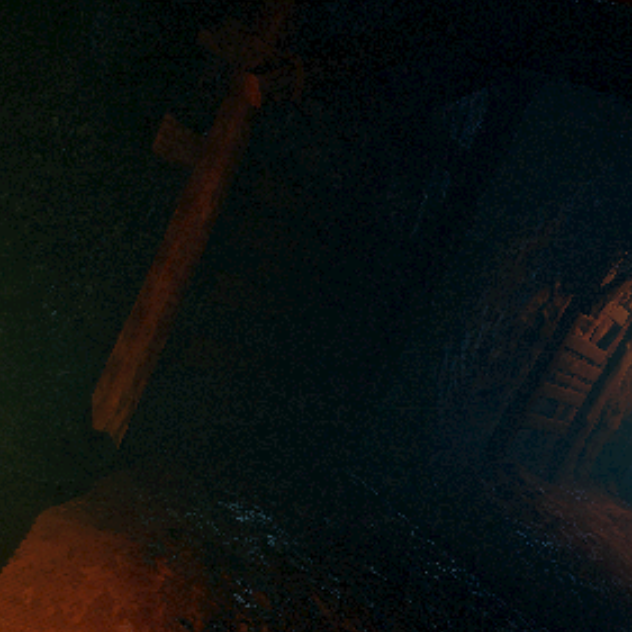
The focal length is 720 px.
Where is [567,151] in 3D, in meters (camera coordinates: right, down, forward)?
(2.83, -1.78, 8.06)

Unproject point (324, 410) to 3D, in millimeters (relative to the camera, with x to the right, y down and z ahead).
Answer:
(107, 928, 6848)

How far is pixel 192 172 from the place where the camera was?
18.0 ft

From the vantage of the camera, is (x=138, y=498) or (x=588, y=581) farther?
(x=588, y=581)

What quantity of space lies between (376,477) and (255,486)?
84.0 inches

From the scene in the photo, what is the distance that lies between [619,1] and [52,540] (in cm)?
388

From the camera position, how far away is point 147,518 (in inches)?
184

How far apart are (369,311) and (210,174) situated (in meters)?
2.41

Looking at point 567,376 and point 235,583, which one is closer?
point 235,583

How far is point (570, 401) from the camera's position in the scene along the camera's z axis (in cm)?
1117

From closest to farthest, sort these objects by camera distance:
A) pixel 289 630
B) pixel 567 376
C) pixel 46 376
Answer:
pixel 289 630 → pixel 46 376 → pixel 567 376

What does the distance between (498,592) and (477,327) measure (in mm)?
3404

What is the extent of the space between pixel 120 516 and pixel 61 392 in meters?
1.68

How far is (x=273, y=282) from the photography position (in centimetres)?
645

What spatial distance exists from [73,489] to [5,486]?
1.37 feet

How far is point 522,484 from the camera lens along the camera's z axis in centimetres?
1060

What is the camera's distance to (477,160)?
6.64 m

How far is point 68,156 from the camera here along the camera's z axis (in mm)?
4813

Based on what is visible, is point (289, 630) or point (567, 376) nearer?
point (289, 630)

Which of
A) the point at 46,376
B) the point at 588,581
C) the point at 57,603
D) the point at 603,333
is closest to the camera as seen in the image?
the point at 57,603

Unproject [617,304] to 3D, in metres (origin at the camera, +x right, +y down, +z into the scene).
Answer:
(4.59, -0.15, 10.57)

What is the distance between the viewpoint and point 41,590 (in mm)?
3722

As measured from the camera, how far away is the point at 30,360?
5.52m
